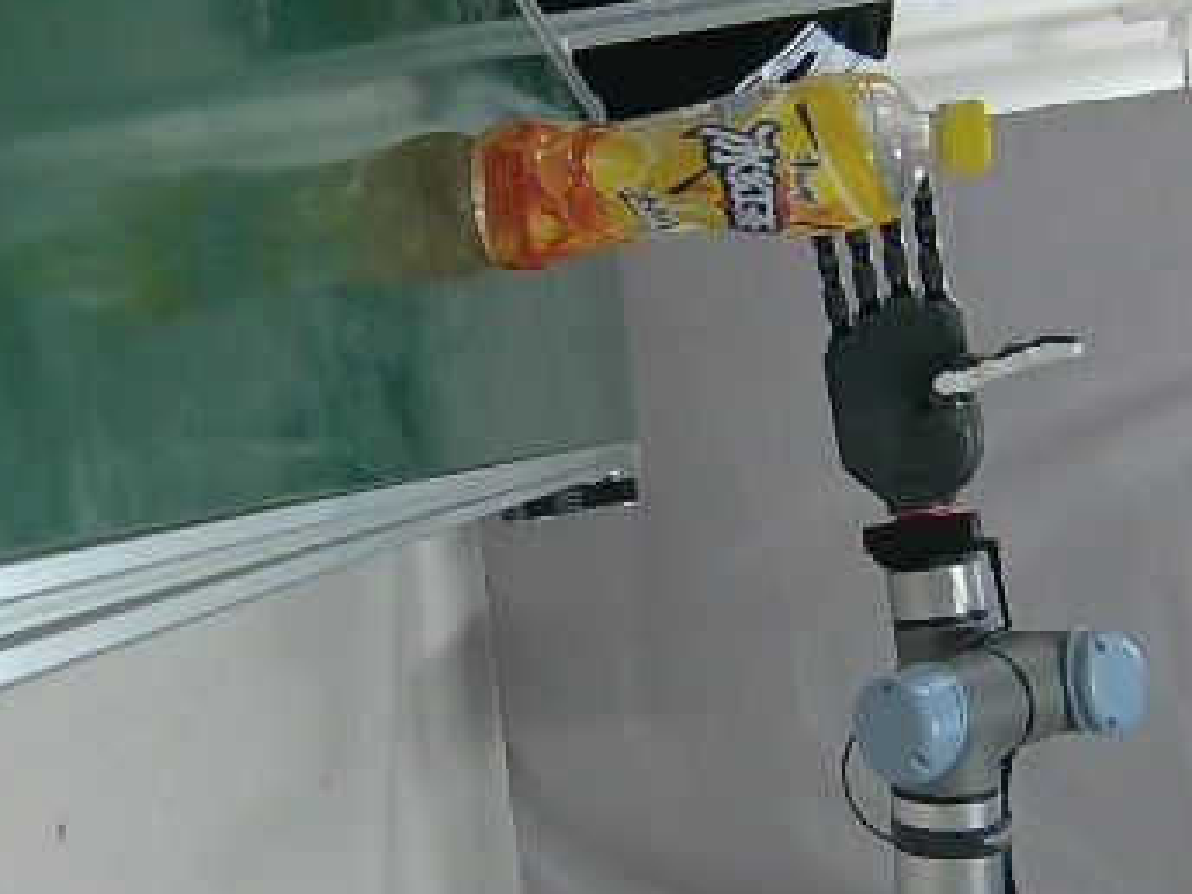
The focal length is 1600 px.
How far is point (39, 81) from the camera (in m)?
0.271
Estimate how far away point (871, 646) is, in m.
1.557
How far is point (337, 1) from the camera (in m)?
0.477
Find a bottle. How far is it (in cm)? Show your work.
Pixel: (816, 154)
Opposite edges: (723, 101), (739, 232)
Size in pixels = √((739 − 723)² + (232 − 101)²) = 132 px
Physical size ≈ 5.7 cm
Distance from the camera = focal length × physical size ÷ size in pixels = 1600 × 5.7 ÷ 132 = 69.1 cm
